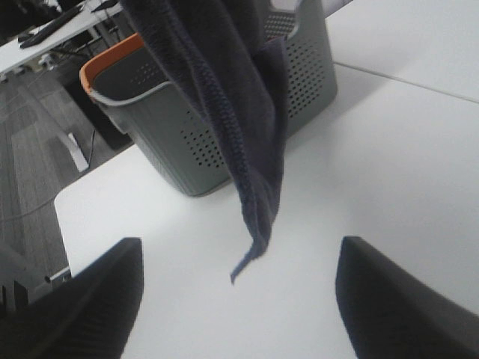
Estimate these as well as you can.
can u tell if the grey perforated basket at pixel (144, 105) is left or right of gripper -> left
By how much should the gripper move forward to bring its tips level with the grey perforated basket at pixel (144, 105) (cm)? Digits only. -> 34.4
